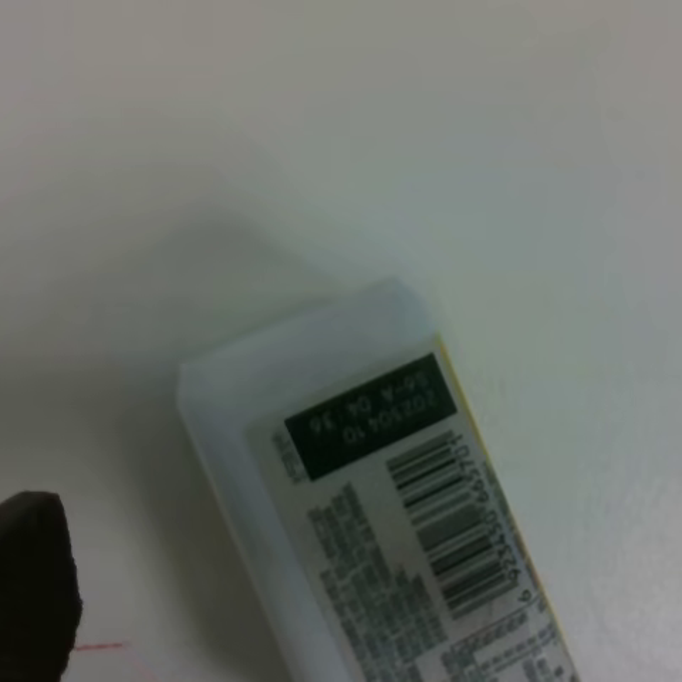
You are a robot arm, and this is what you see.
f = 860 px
1. What is the Euclidean distance from the gripper fingertips to the box at x=380, y=539? Answer in a sentence.
I estimate 0.009 m.
